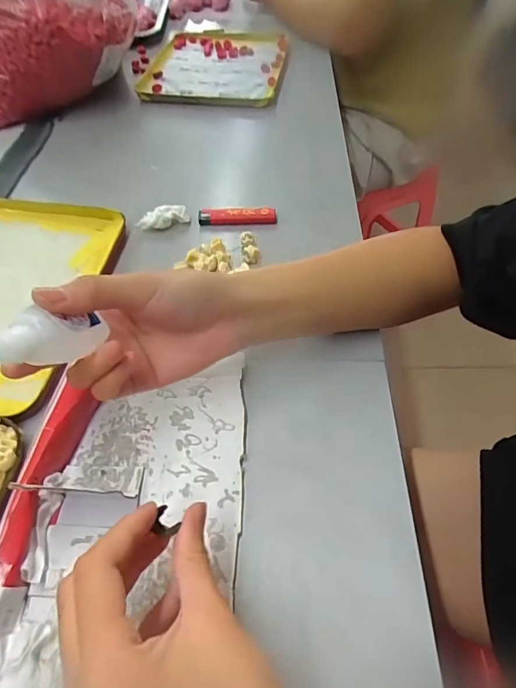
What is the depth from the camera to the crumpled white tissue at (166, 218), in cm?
45.5
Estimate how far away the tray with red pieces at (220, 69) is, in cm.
71.7
